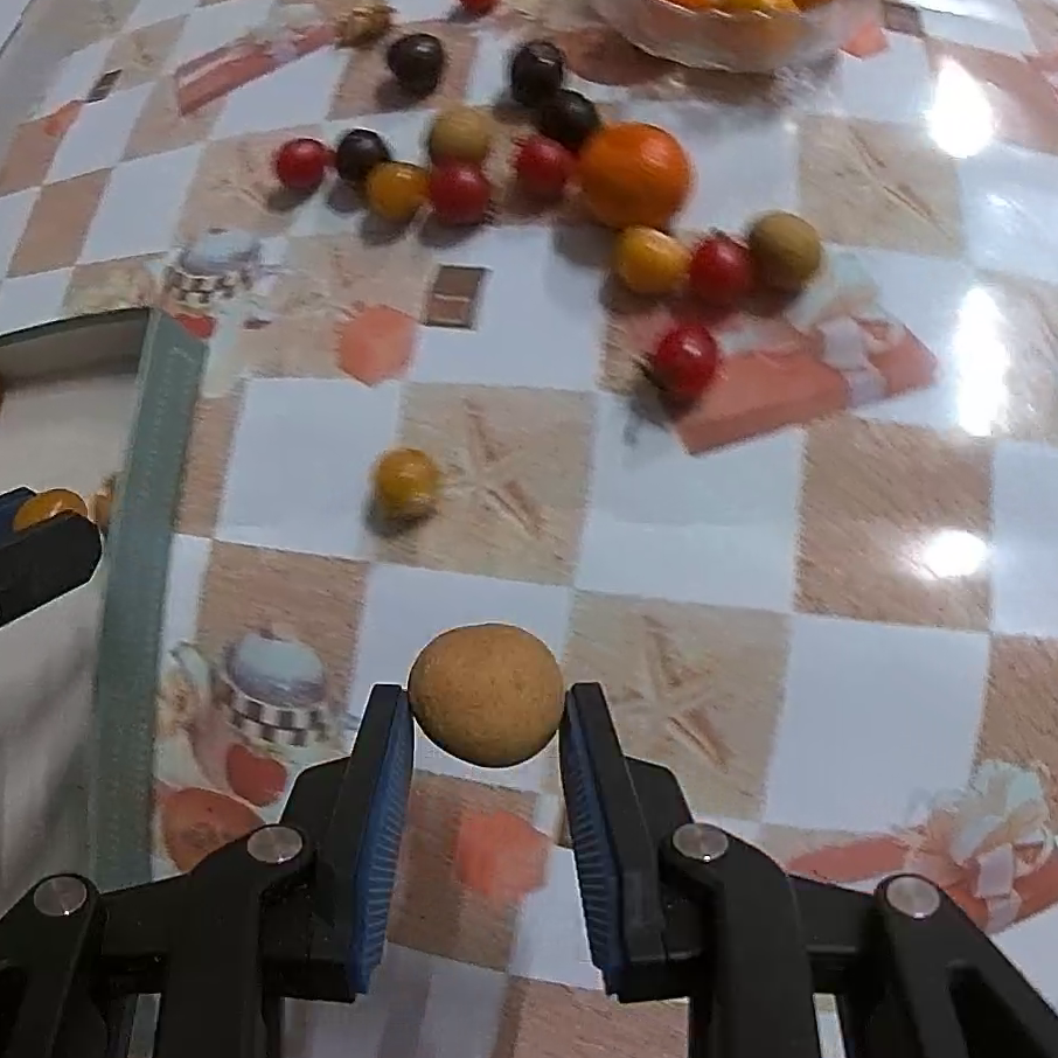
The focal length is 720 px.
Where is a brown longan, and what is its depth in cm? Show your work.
Pixel: (487, 693)
Edges: (408, 696), (563, 696)
Apparent span = 563 - 408 = 155 px
True span ≈ 2.5 cm
Depth = focal length * true span / apparent span = 720 * 2.5 / 155 = 11.6 cm
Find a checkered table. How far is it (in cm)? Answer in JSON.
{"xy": [907, 491], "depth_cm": 19.4}
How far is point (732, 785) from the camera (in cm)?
19.3
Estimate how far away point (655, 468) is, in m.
0.22
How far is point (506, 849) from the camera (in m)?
0.21
